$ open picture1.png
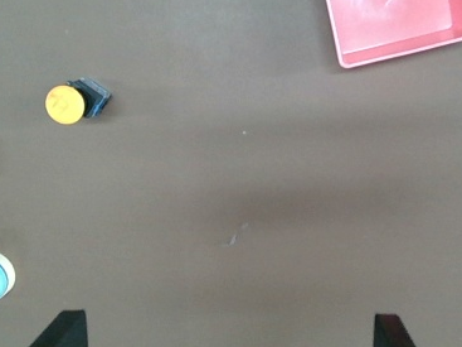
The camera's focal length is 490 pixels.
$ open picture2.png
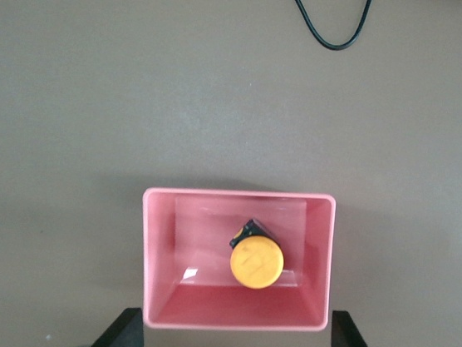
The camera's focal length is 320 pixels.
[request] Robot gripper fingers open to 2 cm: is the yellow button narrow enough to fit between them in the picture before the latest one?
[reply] no
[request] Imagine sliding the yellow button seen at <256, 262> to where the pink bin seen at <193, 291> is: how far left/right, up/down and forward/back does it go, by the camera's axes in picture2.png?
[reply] 6.0 cm left / 4.1 cm down / 7.0 cm forward
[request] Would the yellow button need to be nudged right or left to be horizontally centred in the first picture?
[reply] right
